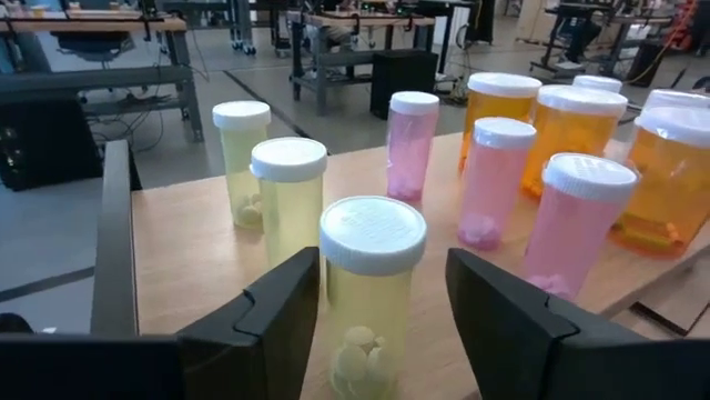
Prompt: What's the depth to the surface at (403,67)? Roughly is fine. Use a full sentence.
Response: The surface at (403,67) appears at a camera distance of 307 cm.

Prompt: What's the camera depth reading for the surface at (110,351)? Roughly is fine. Use a full sentence.
Response: The surface at (110,351) lies at roughly 3 cm from the camera.

Prompt: How far back from the lens is the surface at (627,16)? Roughly is fine. Use a full sentence.
Response: Looking through the camera, the surface at (627,16) is about 378 cm away.

Prompt: camera to the surface at (447,91) distance pls
Roughly is fine. Use a full sentence.
Response: The surface at (447,91) appears at a camera distance of 377 cm.

Prompt: What distance is the surface at (217,286) from the camera at? Roughly is fine. Use a full sentence.
Response: From the lens, the surface at (217,286) is about 16 cm away.

Prompt: Tell me the distance from the viewpoint to the surface at (163,165). Roughly is fine. Use a full sentence.
Response: The range from the camera to the surface at (163,165) is 225 cm.

Prompt: From where this photo was taken, how far away is the surface at (134,122)? Roughly is fine. Use a full sentence.
Response: The surface at (134,122) appears at a camera distance of 269 cm.

